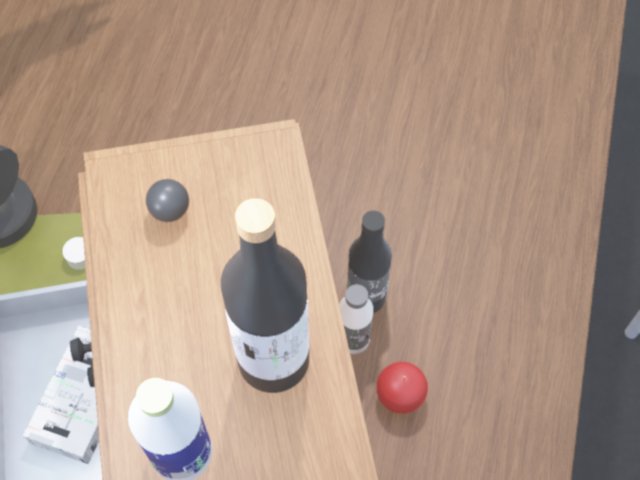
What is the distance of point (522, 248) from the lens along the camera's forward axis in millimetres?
1437

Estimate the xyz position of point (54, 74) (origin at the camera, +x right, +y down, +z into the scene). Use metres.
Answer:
(-0.462, -0.288, 1.605)

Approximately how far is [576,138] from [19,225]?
91.0cm

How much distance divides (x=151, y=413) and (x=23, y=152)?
2.891ft

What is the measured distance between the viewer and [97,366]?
98.5 centimetres

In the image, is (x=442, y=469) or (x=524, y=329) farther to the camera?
(x=524, y=329)

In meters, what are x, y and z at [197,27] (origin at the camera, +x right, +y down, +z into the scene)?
(-0.220, -0.381, 1.655)

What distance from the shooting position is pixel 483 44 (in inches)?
64.31

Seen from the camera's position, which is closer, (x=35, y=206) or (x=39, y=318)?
(x=39, y=318)

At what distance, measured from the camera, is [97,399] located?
96.7 cm

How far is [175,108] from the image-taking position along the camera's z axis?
156.9 cm

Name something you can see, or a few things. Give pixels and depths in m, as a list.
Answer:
- bottle [266, 303]: 0.781 m

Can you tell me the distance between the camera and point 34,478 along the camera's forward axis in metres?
1.25

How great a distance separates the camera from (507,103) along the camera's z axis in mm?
1571

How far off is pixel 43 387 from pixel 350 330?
1.465 ft

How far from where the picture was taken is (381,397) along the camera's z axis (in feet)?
4.19

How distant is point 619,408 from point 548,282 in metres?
0.76

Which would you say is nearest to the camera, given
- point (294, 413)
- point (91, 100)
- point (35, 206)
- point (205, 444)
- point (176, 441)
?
point (176, 441)
